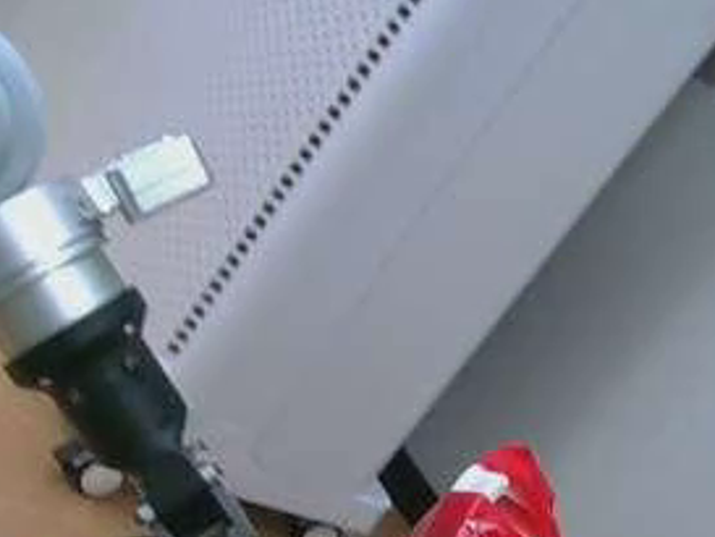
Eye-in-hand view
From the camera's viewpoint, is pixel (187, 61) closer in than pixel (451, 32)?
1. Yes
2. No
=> 2. No
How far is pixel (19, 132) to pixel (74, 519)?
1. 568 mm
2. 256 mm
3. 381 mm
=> 1. 568 mm
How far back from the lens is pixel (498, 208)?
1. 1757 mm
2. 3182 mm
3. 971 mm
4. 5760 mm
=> 3. 971 mm
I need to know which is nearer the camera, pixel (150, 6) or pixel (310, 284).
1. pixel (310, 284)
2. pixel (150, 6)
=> 1. pixel (310, 284)
